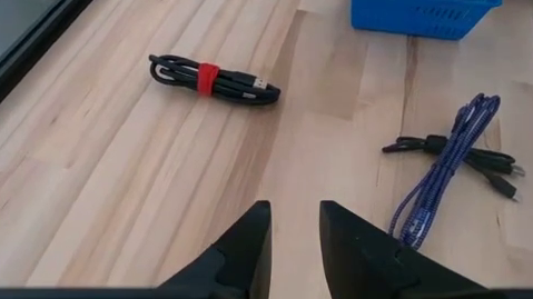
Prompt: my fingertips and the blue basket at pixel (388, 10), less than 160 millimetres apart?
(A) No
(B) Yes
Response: A

